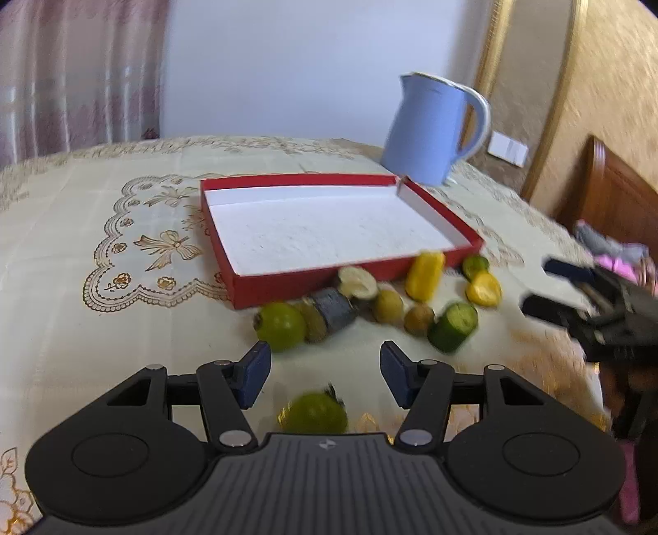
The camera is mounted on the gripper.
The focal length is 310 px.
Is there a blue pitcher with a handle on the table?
Yes, a blue pitcher with a handle stands on the table.
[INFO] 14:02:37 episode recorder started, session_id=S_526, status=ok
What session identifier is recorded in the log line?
The identifier is S_526.
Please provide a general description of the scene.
A table covered with a cream, patterned tablecloth holds a shallow box, a pitcher and an assortment of small fruit and vegetable pieces. A black gripper occupies the foreground, and another black device is visible at the right side. Behind the table are a curtain, a pale wall and a piece of carved wooden furniture.
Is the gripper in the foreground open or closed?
The gripper in the foreground is open.
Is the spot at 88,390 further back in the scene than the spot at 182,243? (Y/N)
N
